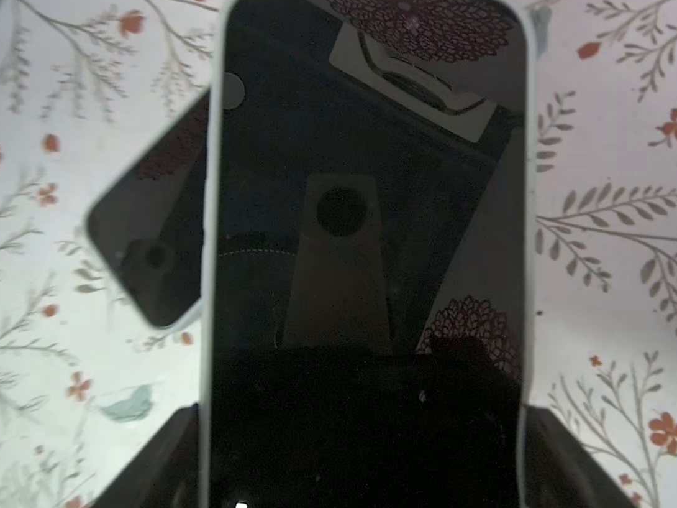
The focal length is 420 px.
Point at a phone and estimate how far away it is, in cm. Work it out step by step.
Position in the image: (370, 165)
Edges: (203, 275), (529, 283)
Size in pixels = √((529 − 203)² + (283 − 275)²) = 326 px
Physical size ≈ 7.5 cm
Distance = focal length × physical size ÷ size in pixels = 420 × 7.5 ÷ 326 = 9.7 cm
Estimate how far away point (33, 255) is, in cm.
21.7
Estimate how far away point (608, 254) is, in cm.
17.4
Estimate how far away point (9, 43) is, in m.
0.245
